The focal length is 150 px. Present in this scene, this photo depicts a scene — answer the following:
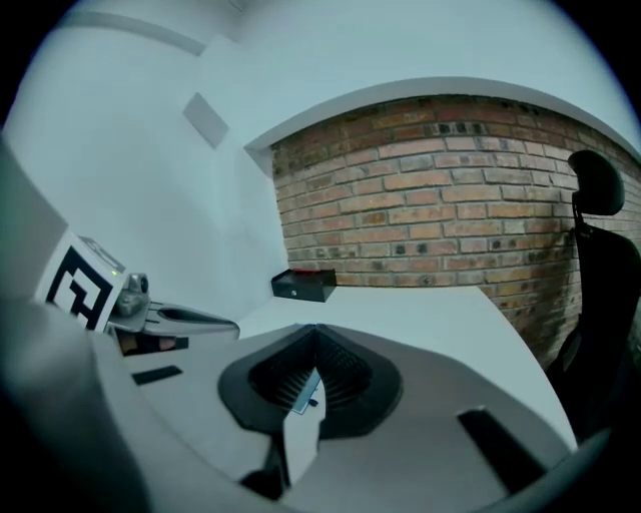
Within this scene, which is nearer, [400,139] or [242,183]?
[400,139]

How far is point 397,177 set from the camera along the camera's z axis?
45.8cm

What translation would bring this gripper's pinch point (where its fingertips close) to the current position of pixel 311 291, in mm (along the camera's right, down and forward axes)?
(-18, 86, 430)

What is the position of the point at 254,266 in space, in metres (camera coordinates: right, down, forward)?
(-0.257, 0.053, 0.580)

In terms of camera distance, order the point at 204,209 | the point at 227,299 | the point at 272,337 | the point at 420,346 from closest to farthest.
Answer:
the point at 272,337 < the point at 420,346 < the point at 204,209 < the point at 227,299

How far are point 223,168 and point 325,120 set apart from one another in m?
0.461

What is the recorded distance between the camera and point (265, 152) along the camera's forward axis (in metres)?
0.626

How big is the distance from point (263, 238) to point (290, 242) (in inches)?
5.21

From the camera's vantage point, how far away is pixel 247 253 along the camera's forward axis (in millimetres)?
558

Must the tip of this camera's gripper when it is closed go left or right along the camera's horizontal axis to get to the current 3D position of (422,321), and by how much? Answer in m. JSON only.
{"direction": "right", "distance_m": 0.278}

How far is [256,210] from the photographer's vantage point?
0.598 meters

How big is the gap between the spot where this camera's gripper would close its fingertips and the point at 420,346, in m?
0.310

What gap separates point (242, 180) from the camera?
1.767 feet

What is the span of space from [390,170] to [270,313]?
65.2 centimetres

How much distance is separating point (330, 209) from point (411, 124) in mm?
441

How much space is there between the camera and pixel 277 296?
24.41 inches

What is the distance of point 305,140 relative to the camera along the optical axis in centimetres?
56.1

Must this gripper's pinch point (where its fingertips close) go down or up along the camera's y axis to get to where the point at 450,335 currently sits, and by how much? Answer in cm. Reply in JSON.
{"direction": "down", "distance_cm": 13.6}

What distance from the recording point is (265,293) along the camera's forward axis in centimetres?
61.2

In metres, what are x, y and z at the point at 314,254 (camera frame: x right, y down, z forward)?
(-0.018, 0.010, 0.665)

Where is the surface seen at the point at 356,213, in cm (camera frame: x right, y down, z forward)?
(14.0, -14.6, 55.2)

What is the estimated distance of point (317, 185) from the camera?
0.589m

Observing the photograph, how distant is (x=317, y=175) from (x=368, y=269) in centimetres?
42.5

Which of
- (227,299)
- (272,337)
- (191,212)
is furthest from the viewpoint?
(227,299)

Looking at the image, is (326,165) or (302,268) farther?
(302,268)

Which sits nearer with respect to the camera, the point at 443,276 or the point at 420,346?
the point at 420,346

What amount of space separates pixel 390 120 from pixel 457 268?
0.577 meters
